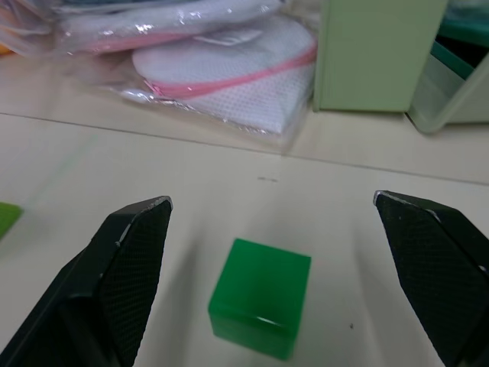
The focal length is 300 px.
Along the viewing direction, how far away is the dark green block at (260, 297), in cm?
9.6 cm
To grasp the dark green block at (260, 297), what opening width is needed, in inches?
1.1 in
